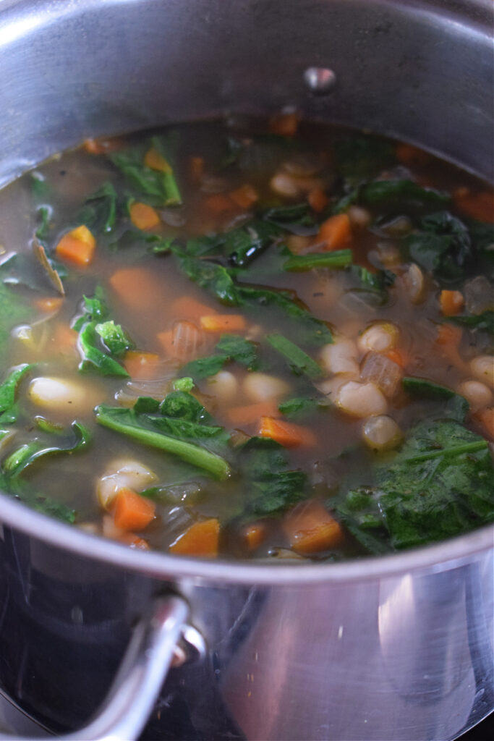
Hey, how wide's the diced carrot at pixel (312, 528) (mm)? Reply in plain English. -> The width of the diced carrot at pixel (312, 528) is 13 mm.
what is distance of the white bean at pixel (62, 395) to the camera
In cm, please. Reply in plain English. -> Seen from the camera, the white bean at pixel (62, 395) lies at a depth of 33.2 cm.
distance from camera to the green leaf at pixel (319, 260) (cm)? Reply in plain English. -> From the viewpoint of this photo, the green leaf at pixel (319, 260) is 37.6 cm away.
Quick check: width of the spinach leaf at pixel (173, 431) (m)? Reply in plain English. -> The spinach leaf at pixel (173, 431) measures 0.016 m across.
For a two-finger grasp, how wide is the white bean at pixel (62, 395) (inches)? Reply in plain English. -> To fit around the white bean at pixel (62, 395), the fingers should spread 0.3 in.
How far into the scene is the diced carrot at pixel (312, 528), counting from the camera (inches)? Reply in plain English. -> From the lens, the diced carrot at pixel (312, 528) is about 12.1 in away.
